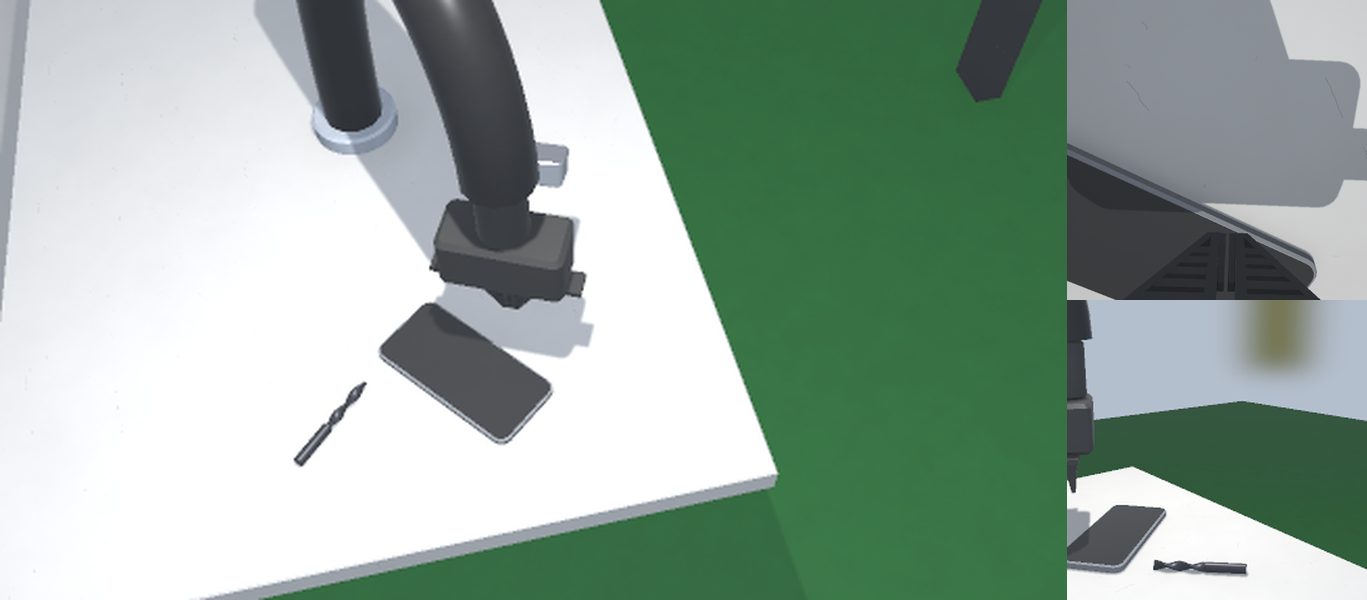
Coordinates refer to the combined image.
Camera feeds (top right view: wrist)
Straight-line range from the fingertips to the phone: 7.4 centimetres.
